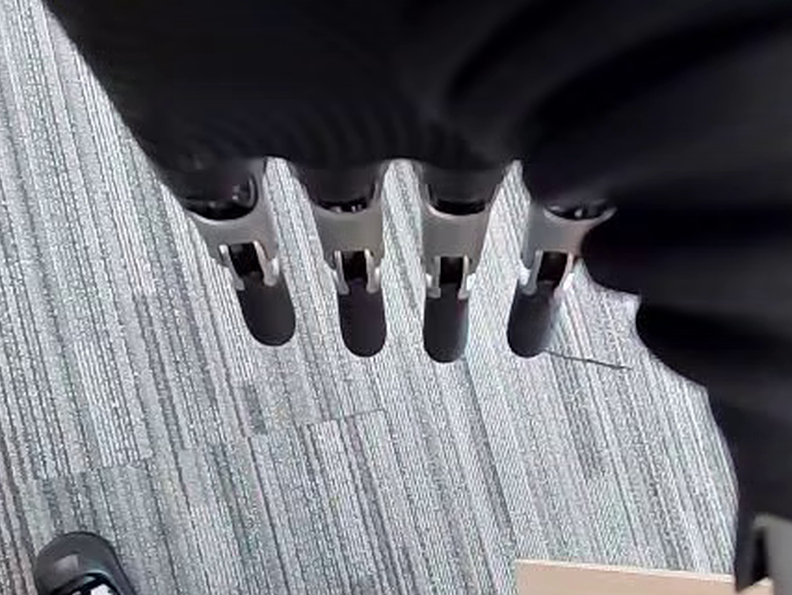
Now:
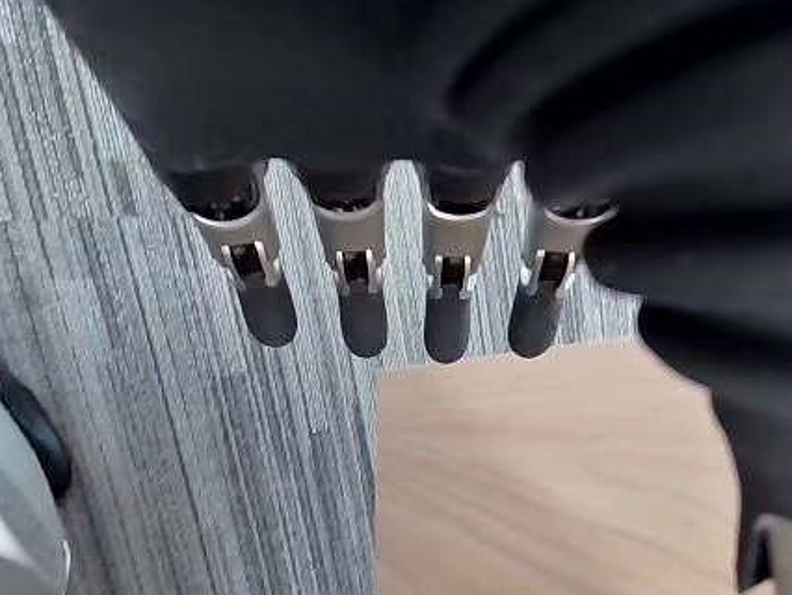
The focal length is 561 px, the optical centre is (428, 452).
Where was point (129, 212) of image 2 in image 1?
[259, 431]
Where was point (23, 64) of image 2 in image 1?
[162, 311]
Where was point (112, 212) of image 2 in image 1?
[243, 433]
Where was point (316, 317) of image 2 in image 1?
[444, 504]
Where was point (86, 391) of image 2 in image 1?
out of view
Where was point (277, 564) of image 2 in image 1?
out of view
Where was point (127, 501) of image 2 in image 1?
out of view
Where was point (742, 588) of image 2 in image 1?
on the gripper
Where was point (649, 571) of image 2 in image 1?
out of view
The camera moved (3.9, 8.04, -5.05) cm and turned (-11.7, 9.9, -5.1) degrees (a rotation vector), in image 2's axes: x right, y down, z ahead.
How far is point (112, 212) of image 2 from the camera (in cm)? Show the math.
Match in image 1: (243, 433)
Lens distortion: small
Without the rotation = (243, 433) rotated by (11.7, -9.9, 5.1) degrees = (127, 286)
Parallax in y = 286 - 212 = 74 px
Pixels from centre = 286 - 452 = -166 px
Depth = (focal length * move down - pixels from centre * move ahead) / parallax = (561 * 8.04 - (-166) * (-5.05)) / 74 = (4510.44 - 838.3) / 74 = 3672.14 / 74 = 49.6 cm
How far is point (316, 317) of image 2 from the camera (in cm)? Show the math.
Match in image 1: (444, 504)
Lens distortion: small
Without the rotation = (444, 504) rotated by (11.7, -9.9, 5.1) degrees = (347, 386)
Parallax in y = 386 - 317 = 69 px
Pixels from centre = 386 - 452 = -66 px
Depth = (focal length * move down - pixels from centre * move ahead) / parallax = (561 * 8.04 - (-66) * (-5.05)) / 69 = (4510.44 - 333.3) / 69 = 4177.14 / 69 = 60.5 cm
